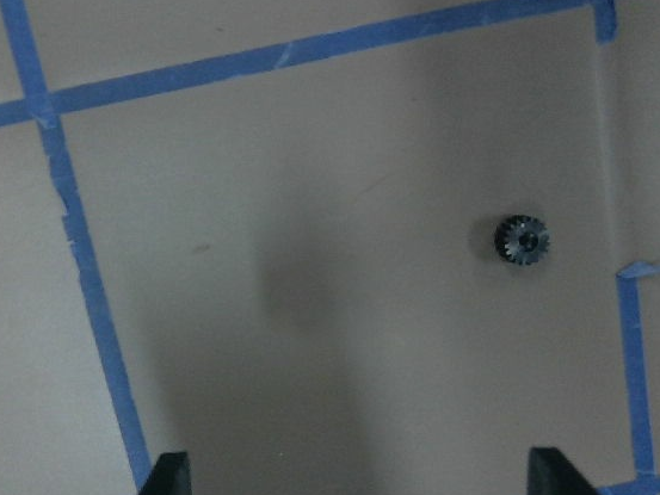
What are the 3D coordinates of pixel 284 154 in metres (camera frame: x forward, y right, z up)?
(0.242, -0.020, 0.041)

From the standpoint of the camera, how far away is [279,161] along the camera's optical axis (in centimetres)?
24.2

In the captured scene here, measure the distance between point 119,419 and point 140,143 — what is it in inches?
5.01

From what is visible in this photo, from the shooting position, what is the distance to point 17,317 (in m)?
0.243

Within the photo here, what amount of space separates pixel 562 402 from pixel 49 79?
0.905ft

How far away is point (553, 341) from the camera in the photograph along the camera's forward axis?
26.6 cm

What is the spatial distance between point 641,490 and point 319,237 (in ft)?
0.690

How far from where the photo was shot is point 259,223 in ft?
0.806

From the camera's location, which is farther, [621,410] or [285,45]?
[621,410]

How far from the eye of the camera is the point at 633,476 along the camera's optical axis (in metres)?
0.281

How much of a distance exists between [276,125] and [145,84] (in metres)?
0.058

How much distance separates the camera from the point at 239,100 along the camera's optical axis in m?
0.237

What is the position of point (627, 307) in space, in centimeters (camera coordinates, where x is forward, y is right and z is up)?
(26.6, 14.1, -2.8)

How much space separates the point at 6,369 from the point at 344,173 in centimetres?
17.7

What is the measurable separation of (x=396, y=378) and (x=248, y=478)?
86mm

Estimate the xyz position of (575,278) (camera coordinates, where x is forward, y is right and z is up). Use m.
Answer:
(0.262, 0.115, -0.015)

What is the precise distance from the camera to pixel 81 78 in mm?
230

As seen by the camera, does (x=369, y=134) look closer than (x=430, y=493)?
Yes

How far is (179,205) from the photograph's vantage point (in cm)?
24.1

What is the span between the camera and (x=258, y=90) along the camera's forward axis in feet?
0.778

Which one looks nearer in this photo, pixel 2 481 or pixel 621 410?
pixel 2 481
